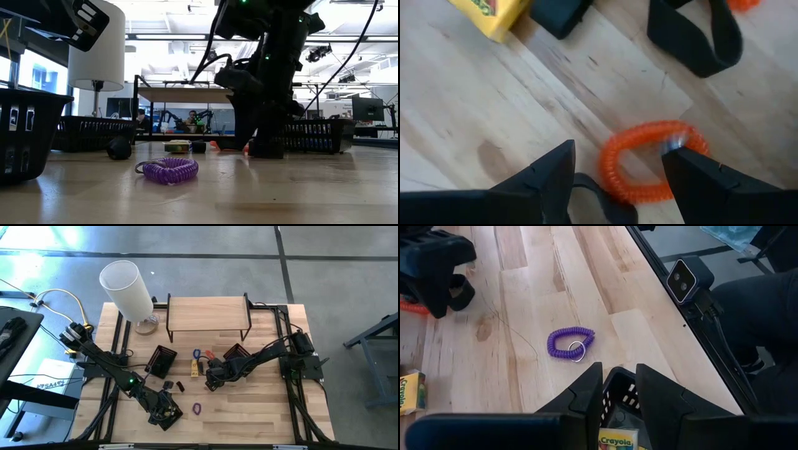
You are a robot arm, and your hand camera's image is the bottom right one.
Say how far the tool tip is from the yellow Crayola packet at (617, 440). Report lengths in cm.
8.0

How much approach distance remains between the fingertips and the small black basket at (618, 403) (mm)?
68

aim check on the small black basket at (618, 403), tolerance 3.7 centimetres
No.

